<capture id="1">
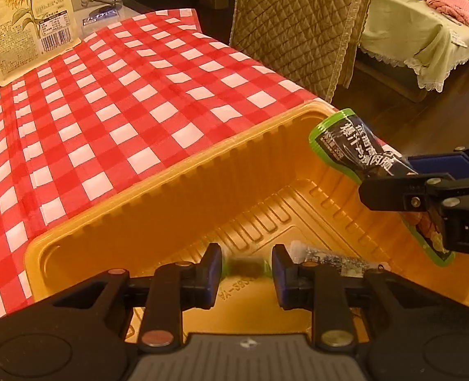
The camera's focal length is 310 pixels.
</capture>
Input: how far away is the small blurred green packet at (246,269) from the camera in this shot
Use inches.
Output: Roughly 9.4 inches.
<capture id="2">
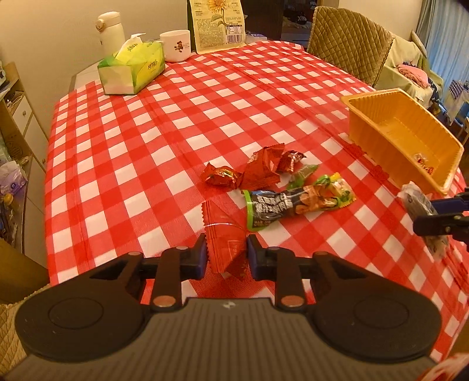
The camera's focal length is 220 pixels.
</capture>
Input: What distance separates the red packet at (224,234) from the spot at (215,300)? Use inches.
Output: Roughly 2.9 inches.
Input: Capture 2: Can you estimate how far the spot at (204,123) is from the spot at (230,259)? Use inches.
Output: Roughly 10.2 inches.
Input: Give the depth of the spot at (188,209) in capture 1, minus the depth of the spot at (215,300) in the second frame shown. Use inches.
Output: 6.8 inches.
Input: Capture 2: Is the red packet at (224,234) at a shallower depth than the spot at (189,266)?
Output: No.
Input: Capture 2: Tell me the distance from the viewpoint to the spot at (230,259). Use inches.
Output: Roughly 4.8 inches.
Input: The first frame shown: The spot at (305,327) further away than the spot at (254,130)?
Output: No.
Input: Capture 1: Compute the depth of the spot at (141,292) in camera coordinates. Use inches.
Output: Roughly 3.7 inches.
